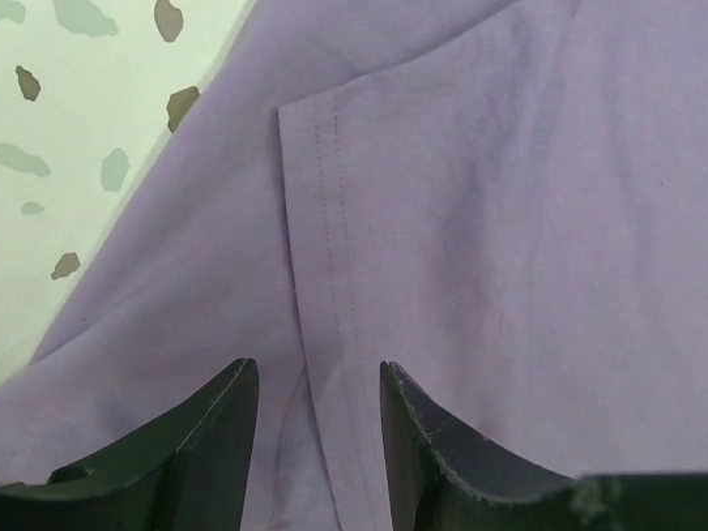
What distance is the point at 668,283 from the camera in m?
0.209

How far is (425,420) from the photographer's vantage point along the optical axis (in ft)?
0.312

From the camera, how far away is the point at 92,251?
0.555 feet

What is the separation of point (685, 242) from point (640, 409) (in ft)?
0.238

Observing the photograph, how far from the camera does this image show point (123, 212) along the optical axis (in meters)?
0.169

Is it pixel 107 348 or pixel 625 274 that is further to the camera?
pixel 625 274

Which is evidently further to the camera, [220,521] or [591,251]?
[591,251]

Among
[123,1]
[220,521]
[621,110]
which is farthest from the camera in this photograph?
[621,110]

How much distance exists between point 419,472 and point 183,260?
0.414 ft

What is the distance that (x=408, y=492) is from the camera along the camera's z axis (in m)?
0.085

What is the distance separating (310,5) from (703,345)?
208 mm

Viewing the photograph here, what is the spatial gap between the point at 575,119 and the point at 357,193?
0.087m

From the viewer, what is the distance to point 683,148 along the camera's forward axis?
201 mm

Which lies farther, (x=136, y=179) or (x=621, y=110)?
(x=621, y=110)

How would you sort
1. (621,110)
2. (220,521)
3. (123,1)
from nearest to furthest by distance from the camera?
(220,521)
(123,1)
(621,110)

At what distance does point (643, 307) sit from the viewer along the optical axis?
0.684ft

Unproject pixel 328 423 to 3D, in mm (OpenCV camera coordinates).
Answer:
(-10, 61, 192)

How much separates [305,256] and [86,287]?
0.246ft

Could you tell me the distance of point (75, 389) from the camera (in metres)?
0.174

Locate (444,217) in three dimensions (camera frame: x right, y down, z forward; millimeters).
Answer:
(33, -18, 188)

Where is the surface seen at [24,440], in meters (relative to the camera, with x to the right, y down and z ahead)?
(-0.113, 0.060, 0.168)

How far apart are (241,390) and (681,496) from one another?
0.098 meters

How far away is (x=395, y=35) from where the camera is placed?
17.6 cm
